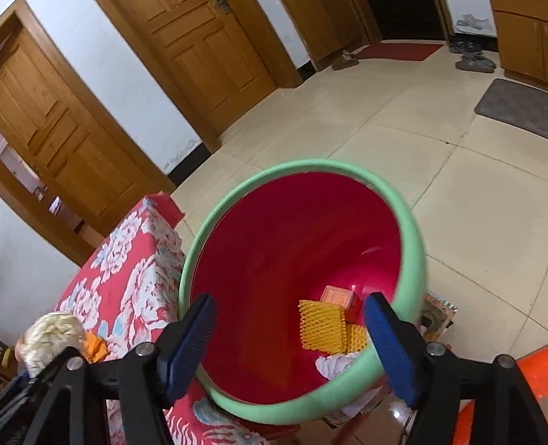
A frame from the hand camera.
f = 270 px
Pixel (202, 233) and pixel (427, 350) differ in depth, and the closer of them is pixel (427, 350).
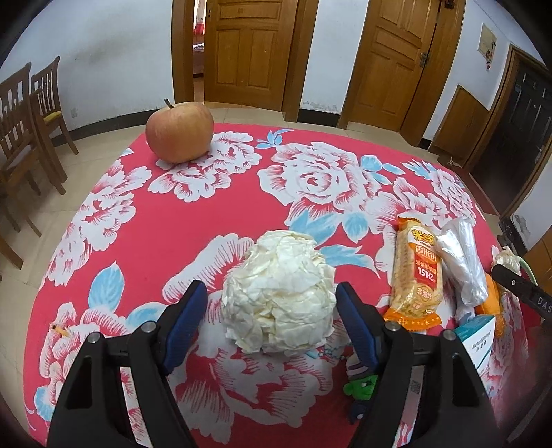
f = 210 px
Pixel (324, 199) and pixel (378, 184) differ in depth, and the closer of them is pixel (324, 199).
